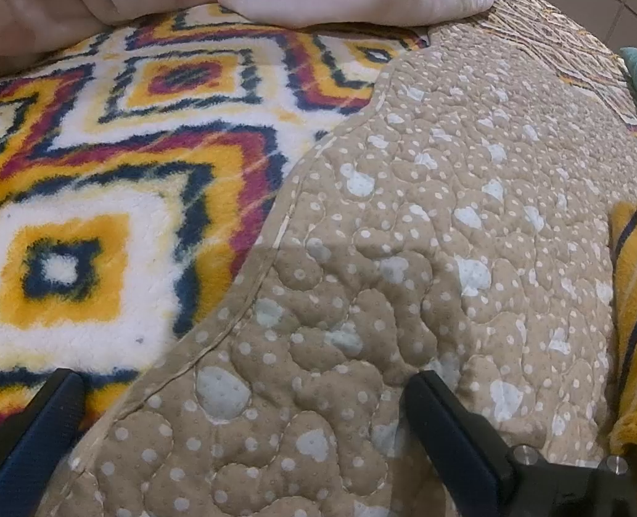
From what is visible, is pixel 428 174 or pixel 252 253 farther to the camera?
pixel 428 174

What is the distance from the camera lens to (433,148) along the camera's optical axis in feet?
0.534

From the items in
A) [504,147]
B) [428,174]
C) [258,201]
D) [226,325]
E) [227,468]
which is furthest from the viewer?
[504,147]

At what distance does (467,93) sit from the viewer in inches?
8.30

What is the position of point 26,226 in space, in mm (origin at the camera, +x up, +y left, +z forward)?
(12, 100, 103)

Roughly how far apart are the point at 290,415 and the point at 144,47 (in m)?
0.211

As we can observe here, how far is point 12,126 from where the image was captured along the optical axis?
0.128 metres

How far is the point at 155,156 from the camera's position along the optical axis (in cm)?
13.2

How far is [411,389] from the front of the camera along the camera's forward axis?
0.095m

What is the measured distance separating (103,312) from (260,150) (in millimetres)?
85

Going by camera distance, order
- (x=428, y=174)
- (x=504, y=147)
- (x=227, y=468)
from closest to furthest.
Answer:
1. (x=227, y=468)
2. (x=428, y=174)
3. (x=504, y=147)

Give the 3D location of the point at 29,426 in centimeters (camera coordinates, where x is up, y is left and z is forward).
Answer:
(-3.8, 6.2, 6.0)

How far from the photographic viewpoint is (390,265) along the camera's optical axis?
119 mm

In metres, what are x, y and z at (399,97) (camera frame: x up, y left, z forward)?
(0.087, -0.047, 0.192)

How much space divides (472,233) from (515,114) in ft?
0.447

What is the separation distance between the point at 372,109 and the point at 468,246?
3.42 inches

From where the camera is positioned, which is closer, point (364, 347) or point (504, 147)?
point (364, 347)

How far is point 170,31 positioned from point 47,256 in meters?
0.176

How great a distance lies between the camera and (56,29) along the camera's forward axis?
0.487 ft

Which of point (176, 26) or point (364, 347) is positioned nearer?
point (364, 347)

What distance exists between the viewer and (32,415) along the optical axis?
0.063 metres

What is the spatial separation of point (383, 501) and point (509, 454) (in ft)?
0.109

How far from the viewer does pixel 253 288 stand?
0.353 feet
